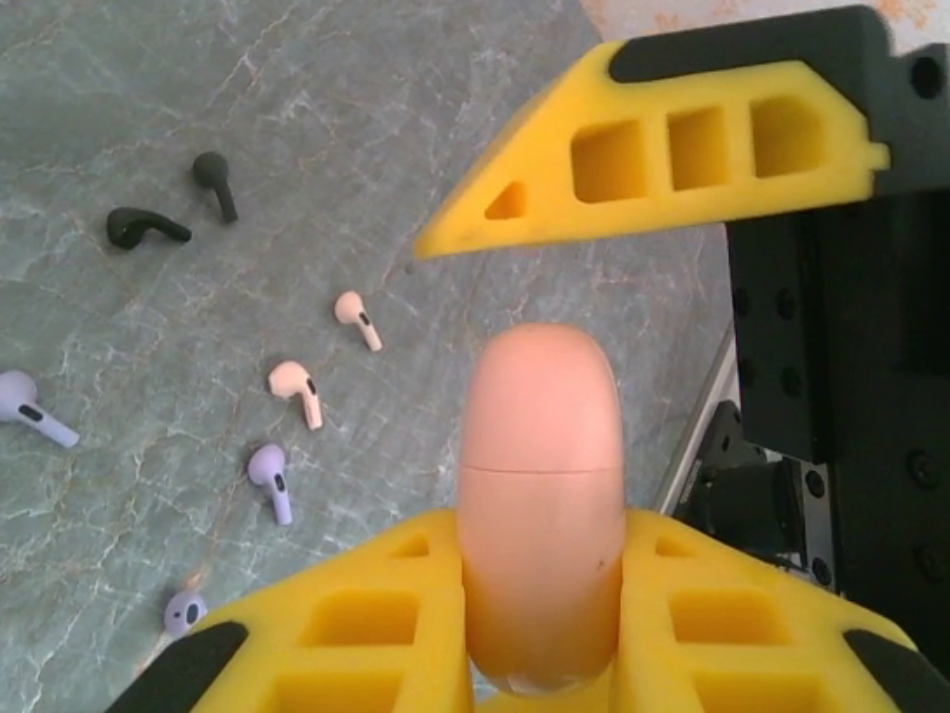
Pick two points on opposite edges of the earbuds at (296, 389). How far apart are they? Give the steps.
Real span: about 2.7 cm
Edge pixels: (273, 367), (319, 410)
Span in the image = sqrt((319 - 273)^2 + (410 - 367)^2) = 63 px
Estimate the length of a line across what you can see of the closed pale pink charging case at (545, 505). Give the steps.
Real span: about 1.9 cm
Edge pixels: (457, 505), (623, 505)
Span in the image = 623 - 457 = 166 px
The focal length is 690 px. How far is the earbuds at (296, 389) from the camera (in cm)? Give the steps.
Distance from the camera = focal length * real span / span in the image = 690 * 2.7 / 63 = 29.6 cm
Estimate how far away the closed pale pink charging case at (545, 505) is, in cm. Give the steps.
Distance from the camera = focal length * real span / span in the image = 690 * 1.9 / 166 = 7.9 cm
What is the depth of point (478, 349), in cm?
39.5
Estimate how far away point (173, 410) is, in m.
0.268
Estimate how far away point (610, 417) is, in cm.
8.1
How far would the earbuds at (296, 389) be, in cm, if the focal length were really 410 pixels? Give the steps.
Distance from the camera = focal length * real span / span in the image = 410 * 2.7 / 63 = 17.6 cm
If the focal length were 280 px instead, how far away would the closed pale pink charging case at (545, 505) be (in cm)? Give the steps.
Distance from the camera = focal length * real span / span in the image = 280 * 1.9 / 166 = 3.2 cm
